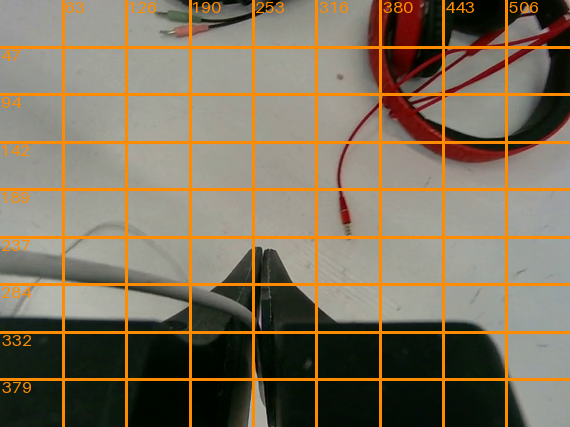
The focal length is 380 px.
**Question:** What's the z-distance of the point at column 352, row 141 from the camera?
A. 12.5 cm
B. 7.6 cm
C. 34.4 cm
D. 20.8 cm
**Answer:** C.

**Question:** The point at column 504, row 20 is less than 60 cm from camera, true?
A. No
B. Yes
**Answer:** B.

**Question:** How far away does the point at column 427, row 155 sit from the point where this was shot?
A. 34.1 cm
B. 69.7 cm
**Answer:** A.

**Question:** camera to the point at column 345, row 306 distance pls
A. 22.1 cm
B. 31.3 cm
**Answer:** B.

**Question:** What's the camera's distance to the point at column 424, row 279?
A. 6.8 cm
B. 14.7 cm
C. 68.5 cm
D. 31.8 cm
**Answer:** D.

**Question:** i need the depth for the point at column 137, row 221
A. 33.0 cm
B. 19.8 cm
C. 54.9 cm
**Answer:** A.

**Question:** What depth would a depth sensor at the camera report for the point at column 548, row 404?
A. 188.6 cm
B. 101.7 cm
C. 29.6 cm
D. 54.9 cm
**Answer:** C.

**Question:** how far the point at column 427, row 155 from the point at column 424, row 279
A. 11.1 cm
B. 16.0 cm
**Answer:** A.

